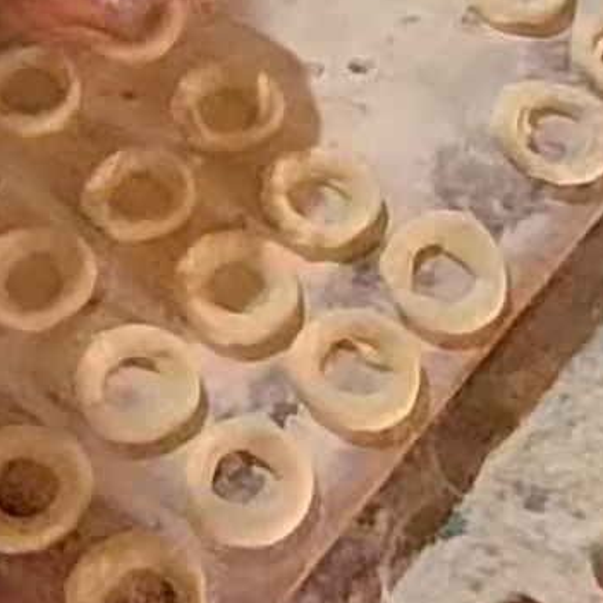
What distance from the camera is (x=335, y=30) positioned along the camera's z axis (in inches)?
27.05

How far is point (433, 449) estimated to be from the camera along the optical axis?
62.0cm

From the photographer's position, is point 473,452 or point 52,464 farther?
point 473,452

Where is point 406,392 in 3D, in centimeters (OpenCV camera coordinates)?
(5.3, 4.6, 58.8)

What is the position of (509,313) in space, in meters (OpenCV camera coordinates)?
(0.110, 0.006, 0.618)

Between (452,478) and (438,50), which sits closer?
(452,478)

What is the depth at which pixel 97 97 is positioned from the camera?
647mm

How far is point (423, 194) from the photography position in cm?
63.9

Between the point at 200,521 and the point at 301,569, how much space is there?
5.3 cm

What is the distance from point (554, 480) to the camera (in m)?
0.613

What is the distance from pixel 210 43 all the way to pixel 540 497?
1.054 ft

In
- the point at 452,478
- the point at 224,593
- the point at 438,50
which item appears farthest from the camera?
the point at 438,50

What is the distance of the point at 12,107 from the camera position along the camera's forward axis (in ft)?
2.094

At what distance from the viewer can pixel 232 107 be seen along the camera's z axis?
0.662m

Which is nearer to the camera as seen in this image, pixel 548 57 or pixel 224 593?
pixel 224 593

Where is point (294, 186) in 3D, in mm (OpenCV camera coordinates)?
(-4, -65, 633)

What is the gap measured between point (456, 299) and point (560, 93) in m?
0.143

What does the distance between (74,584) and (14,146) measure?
0.822 ft

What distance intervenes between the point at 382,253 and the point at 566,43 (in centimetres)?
18.9

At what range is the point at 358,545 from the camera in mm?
593

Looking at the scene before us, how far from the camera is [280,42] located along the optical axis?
0.681 m

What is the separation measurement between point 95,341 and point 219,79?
0.187 metres

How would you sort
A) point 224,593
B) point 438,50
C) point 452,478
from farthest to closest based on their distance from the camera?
point 438,50
point 452,478
point 224,593
